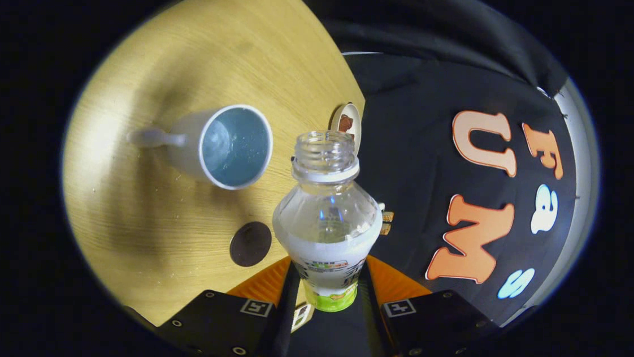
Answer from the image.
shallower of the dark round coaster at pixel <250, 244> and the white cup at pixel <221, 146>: white cup
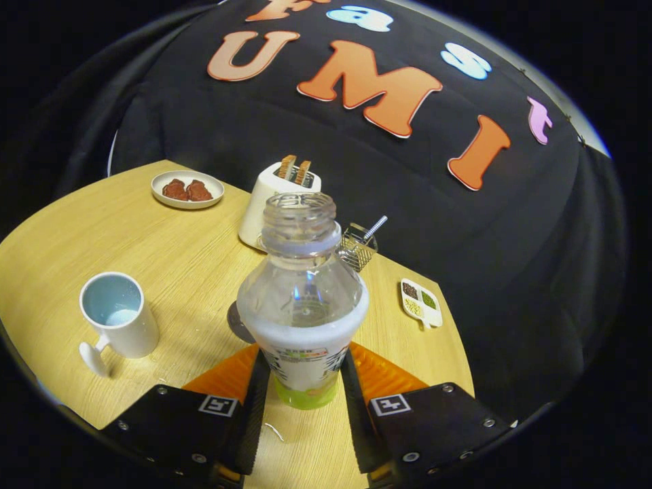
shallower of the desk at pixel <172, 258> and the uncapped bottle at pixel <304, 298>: uncapped bottle
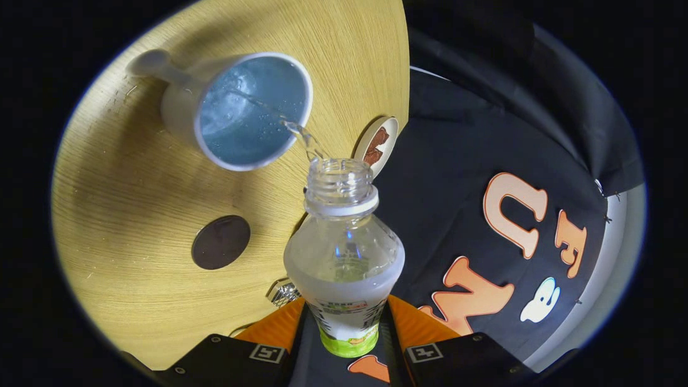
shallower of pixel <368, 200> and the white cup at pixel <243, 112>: pixel <368, 200>
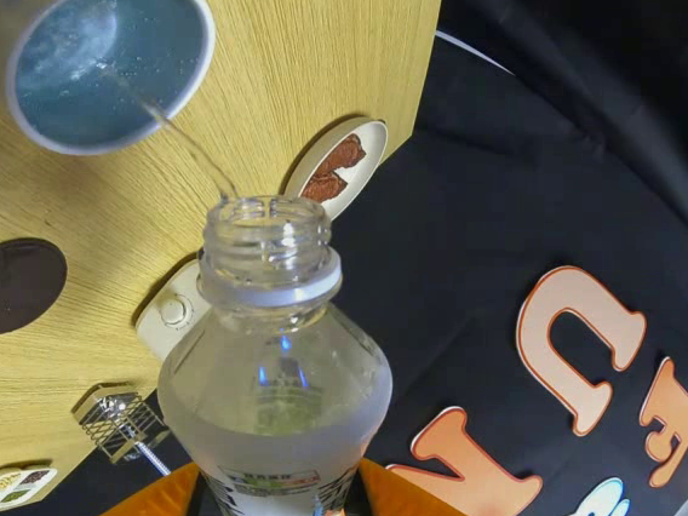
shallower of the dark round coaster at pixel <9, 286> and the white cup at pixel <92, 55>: white cup
